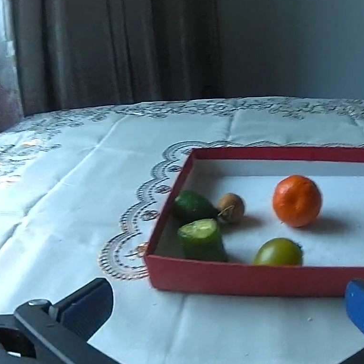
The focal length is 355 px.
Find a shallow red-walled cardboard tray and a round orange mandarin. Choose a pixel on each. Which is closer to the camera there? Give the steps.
Shallow red-walled cardboard tray: at (316, 279), depth ≈ 22.3 cm
Round orange mandarin: at (297, 199), depth ≈ 28.7 cm
Depths: 22.3 < 28.7
Closer to the camera: shallow red-walled cardboard tray
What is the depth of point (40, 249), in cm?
29.4
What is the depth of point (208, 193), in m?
0.365
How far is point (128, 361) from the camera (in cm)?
19.7
